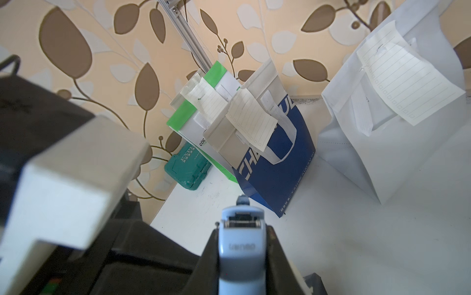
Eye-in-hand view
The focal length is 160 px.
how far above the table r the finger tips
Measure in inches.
12.2 inches
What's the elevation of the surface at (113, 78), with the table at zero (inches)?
14.2 inches
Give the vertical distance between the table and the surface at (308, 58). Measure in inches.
4.9 inches
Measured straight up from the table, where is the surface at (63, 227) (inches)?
15.0 inches
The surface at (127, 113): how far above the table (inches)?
10.6 inches
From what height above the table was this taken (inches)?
15.9 inches
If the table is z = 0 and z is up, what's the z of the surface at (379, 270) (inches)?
0.0 inches
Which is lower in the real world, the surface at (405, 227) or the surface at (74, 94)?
the surface at (405, 227)
